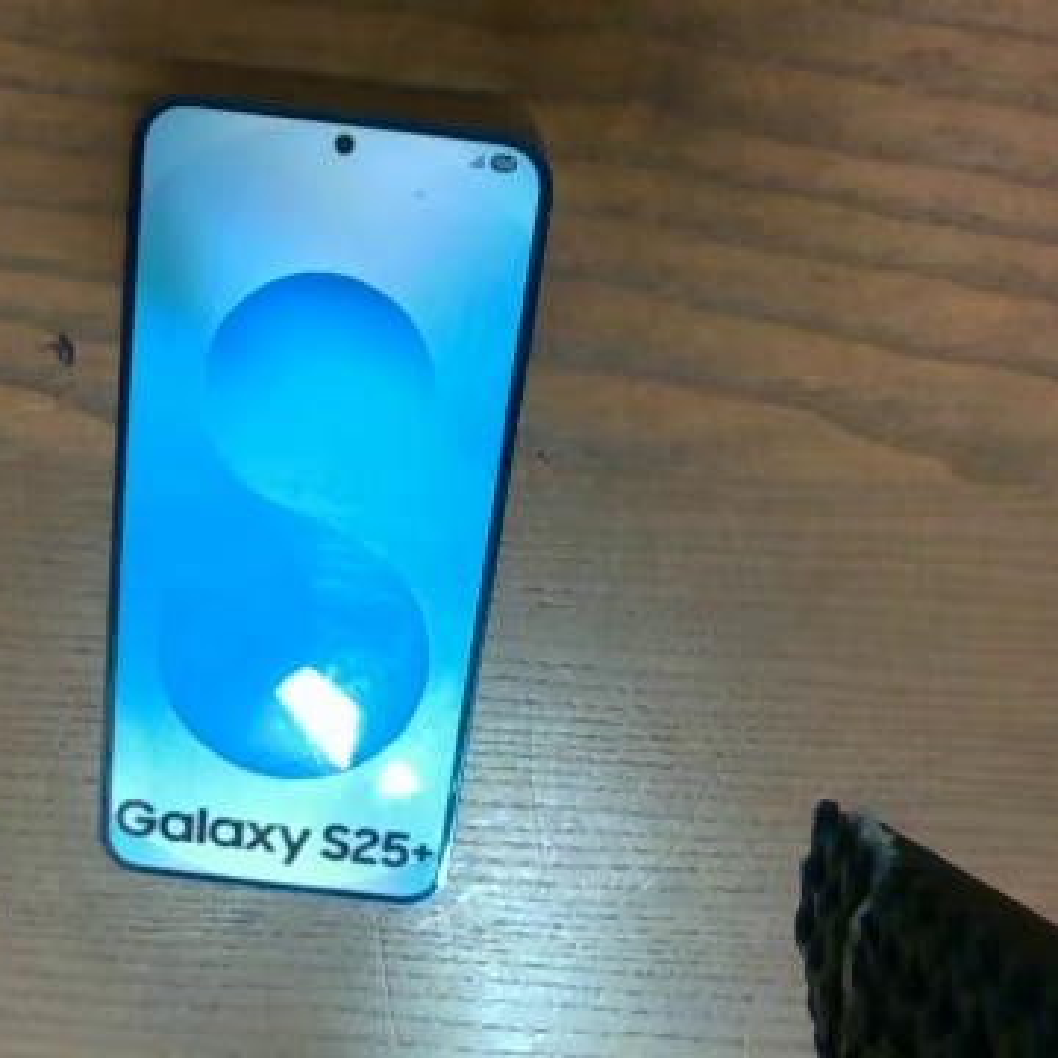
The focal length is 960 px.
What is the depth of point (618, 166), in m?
0.179
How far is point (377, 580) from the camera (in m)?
0.189
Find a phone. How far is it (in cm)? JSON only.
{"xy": [333, 233], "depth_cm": 17.2}
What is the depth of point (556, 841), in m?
0.215
